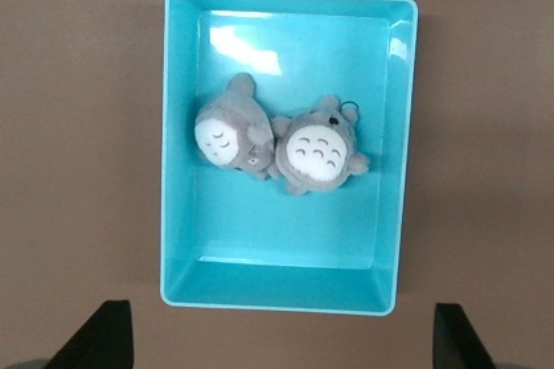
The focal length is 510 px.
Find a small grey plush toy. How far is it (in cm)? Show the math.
Location: (233, 130)
Endpoints: (198, 147), (267, 120)
Apparent size = √((267 − 198)² + (147 − 120)²) = 74 px
True size ≈ 7.9 cm
Depth = focal length × true size / apparent size = 510 × 7.9 / 74 = 54.4 cm
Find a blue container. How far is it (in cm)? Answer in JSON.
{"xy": [245, 245], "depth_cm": 62.1}
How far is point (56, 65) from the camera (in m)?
0.589
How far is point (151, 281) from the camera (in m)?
0.625
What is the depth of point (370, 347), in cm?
63.9
